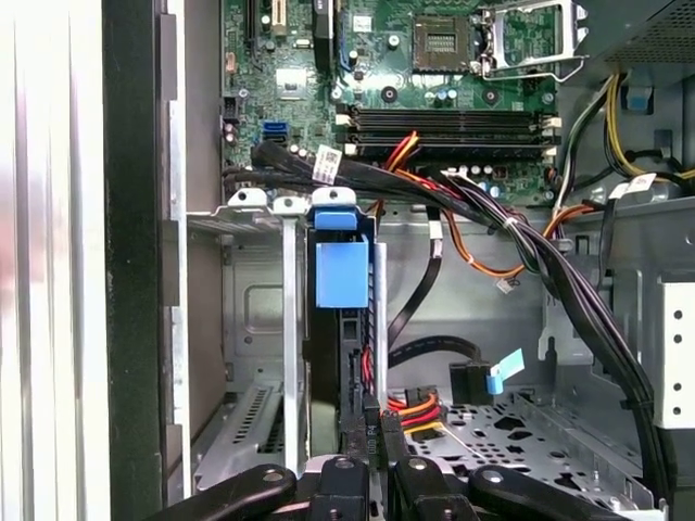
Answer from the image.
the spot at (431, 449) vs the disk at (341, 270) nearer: the disk at (341, 270)
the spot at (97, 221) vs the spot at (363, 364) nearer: the spot at (363, 364)
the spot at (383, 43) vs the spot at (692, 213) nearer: the spot at (692, 213)
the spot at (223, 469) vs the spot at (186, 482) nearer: the spot at (186, 482)
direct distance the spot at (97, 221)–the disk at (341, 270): 9.4in
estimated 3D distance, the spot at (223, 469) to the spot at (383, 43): 11.4in
